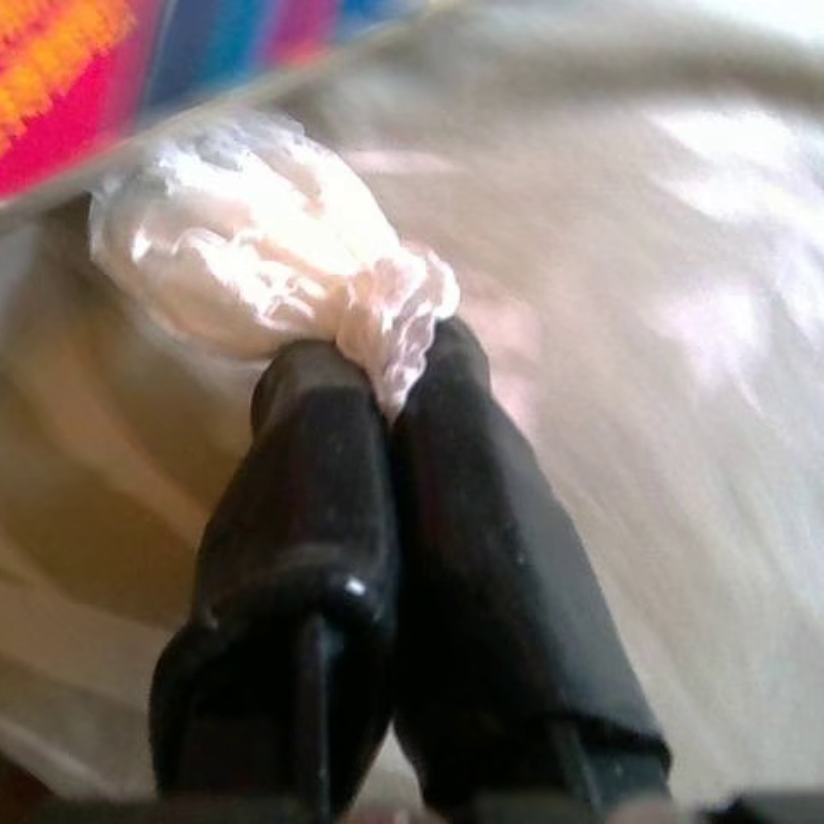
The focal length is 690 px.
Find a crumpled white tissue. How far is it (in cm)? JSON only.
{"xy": [249, 251], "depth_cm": 9.4}
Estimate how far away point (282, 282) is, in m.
0.095
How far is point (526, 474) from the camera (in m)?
0.066
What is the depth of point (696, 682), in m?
0.128
